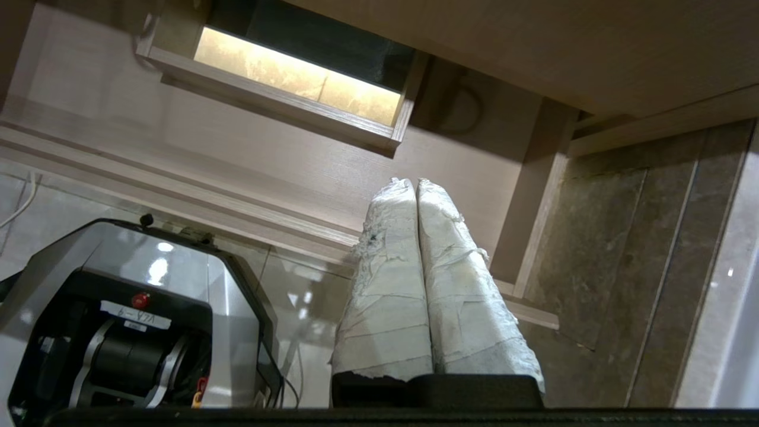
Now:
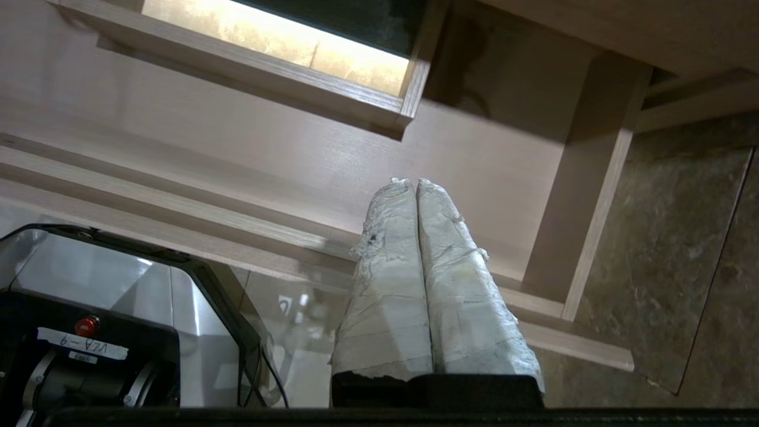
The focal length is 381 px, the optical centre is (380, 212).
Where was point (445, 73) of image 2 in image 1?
[426, 108]
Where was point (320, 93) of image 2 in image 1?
[332, 123]
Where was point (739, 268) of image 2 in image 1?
[634, 255]
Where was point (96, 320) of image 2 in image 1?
[147, 296]
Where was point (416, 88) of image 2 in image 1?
[403, 119]
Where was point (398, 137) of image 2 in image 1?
[390, 156]
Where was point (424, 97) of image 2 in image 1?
[411, 125]
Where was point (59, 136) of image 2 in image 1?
[127, 150]
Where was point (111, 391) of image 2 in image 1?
[153, 358]
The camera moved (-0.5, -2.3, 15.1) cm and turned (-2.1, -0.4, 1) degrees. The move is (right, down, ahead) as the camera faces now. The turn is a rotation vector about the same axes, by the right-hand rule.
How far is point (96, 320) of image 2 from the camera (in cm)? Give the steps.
Match in image 1: (147, 296)
Lens distortion: small
Without the rotation = (147, 296) rotated by (2.1, 0.4, -1) degrees = (154, 285)
Shift in x = 154 - 96 = 58 px
Pixels from centre = 154 - 380 = -226 px
Depth = (focal length * move right - pixels from centre * move ahead) / shift = (381 * (-0.5) - (-226) * 15.1) / 58 = (-190.5 - (-3412.6)) / 58 = 3222.1 / 58 = 55.6 cm
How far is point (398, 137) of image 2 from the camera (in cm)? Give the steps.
Match in image 1: (390, 156)
Lens distortion: small
Without the rotation = (390, 156) rotated by (2.1, 0.4, -1) degrees = (392, 141)
Shift in x = 392 - 398 = -6 px, too small to triangulate
Estimated depth: about 55.7 cm
